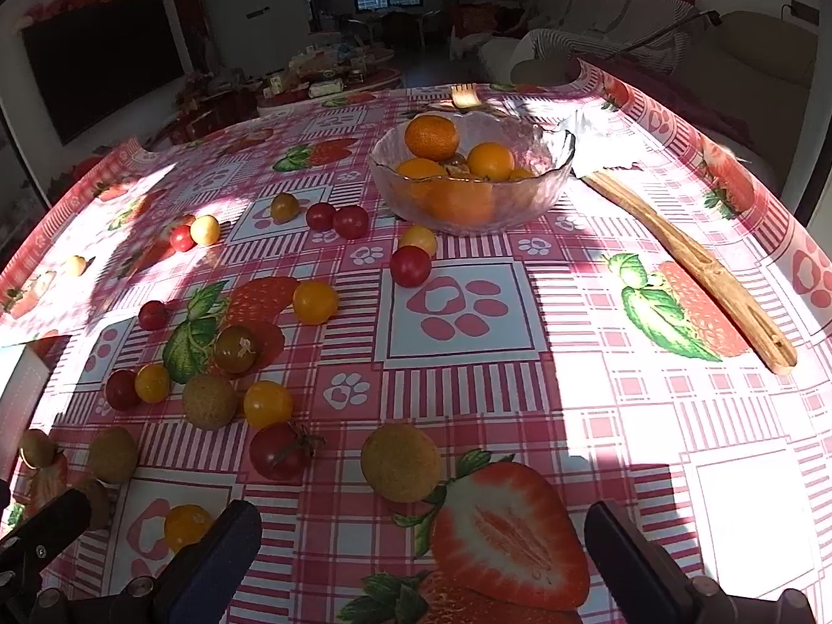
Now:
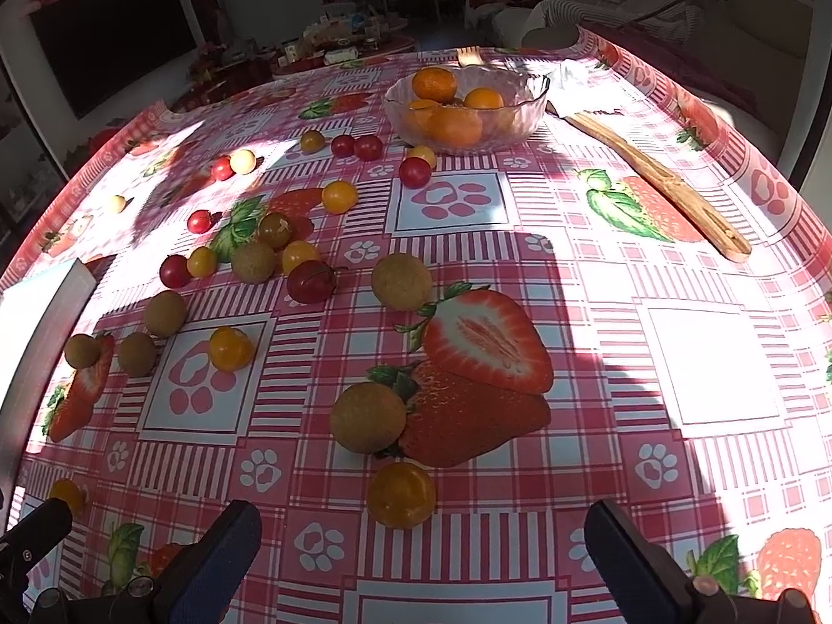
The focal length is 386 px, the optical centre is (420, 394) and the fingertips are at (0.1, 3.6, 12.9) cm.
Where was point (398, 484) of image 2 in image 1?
out of view
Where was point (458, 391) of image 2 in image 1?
[477, 613]
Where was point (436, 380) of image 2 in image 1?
[449, 598]
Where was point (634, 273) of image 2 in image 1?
[682, 416]
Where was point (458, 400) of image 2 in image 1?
out of view
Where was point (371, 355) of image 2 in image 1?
[366, 558]
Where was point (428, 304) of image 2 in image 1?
[435, 487]
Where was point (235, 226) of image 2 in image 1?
[192, 326]
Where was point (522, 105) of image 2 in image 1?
[546, 175]
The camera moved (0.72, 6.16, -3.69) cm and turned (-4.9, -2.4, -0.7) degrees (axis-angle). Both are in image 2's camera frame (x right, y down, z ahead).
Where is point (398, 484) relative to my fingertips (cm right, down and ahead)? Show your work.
In image 1: out of view, so can't triangulate
Depth by eye ~ 11.8 cm
Right of the camera = (x - centre x) * depth / focal length = (398 - 420) * 11.8 / 386 = -0.7 cm
Down from the camera = (y - centre y) * depth / focal length = (484 - 394) * 11.8 / 386 = 2.8 cm
From the fingertips = (right, down, depth) - fingertips = (-0.7, 2.8, 11.8) - (0.1, 3.6, 12.9) = (-0.8, -0.8, -1.1) cm
Between the fingers? maybe
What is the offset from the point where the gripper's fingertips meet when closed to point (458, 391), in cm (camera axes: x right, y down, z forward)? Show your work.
In image 1: (477, 613)
Lens distortion: too large to triangulate
Depth by eye ~ 14.9 cm
Right of the camera = (x - centre x) * depth / focal length = (458 - 420) * 14.9 / 386 = 1.5 cm
Down from the camera = (y - centre y) * depth / focal length = (391 - 394) * 14.9 / 386 = -0.1 cm
From the fingertips = (right, down, depth) - fingertips = (1.5, -0.1, 14.9) - (0.1, 3.6, 12.9) = (1.4, -3.7, 2.0) cm
Between the fingers? no
